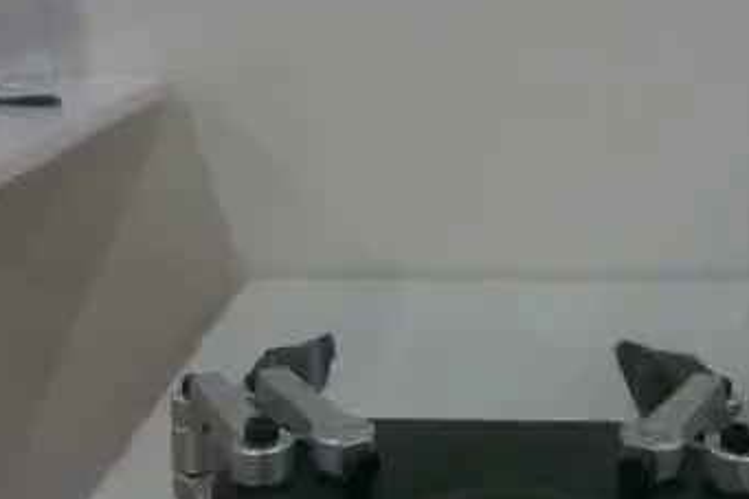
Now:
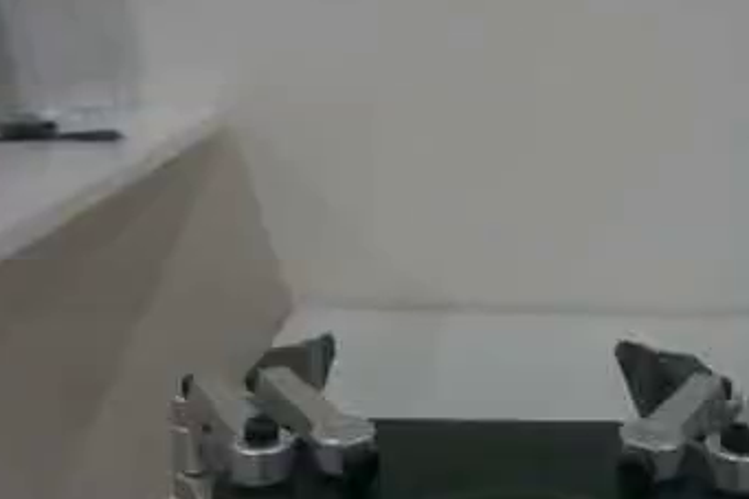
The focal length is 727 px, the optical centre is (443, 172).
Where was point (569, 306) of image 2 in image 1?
[524, 271]
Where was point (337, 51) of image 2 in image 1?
[285, 15]
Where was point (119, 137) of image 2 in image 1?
[57, 103]
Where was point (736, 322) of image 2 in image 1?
[687, 283]
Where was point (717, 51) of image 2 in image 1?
[667, 14]
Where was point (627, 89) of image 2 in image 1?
[578, 52]
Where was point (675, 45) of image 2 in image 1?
[626, 7]
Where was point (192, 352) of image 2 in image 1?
[141, 325]
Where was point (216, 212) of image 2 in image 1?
[164, 181]
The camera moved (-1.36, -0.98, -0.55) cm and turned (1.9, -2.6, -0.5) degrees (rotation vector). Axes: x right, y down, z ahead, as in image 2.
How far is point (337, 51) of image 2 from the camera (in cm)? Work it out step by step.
Match in image 1: (285, 15)
Lens distortion: small
With the camera's turn undone = (285, 15) rotated by (-1.9, 2.6, 0.5) degrees = (321, 40)
Shift in x = 321 − 337 = -16 px
Pixels from centre = 321 − 443 = -122 px
Depth = (focal length × move right − pixels from centre × move ahead) / shift = (727 × (-1.36) − (-122) × (-0.55)) / (-16) = (-988.72 − 67.1) / (-16) = -1055.82 / (-16) = 66.0 cm
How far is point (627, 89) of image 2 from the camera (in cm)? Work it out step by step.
Match in image 1: (578, 52)
Lens distortion: small
With the camera's turn undone = (578, 52) rotated by (-1.9, 2.6, 0.5) degrees = (613, 77)
Shift in x = 613 − 627 = -14 px
Pixels from centre = 613 − 443 = 170 px
Depth = (focal length × move right − pixels from centre × move ahead) / shift = (727 × (-1.36) − 170 × (-0.55)) / (-14) = (-988.72 − (-93.5)) / (-14) = -895.22 / (-14) = 63.9 cm
